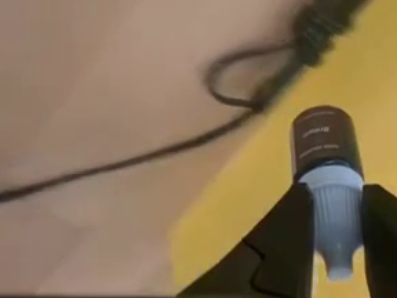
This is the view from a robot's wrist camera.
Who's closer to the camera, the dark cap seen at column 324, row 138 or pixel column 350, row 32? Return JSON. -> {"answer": "dark cap seen at column 324, row 138"}
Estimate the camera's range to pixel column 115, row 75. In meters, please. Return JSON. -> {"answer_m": 0.192}
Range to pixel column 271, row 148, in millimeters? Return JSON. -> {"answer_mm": 231}
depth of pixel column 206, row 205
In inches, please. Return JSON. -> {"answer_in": 9.6}
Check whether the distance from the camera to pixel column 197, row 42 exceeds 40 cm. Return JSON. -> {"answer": false}
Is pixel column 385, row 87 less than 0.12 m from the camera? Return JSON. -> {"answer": false}
